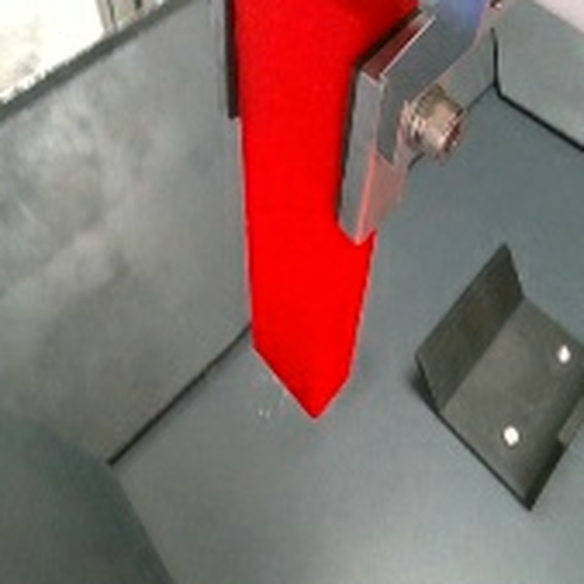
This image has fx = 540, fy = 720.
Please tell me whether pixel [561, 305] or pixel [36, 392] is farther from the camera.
pixel [561, 305]
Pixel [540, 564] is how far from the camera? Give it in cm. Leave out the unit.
37.2
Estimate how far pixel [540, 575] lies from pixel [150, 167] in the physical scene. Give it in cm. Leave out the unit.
35.3
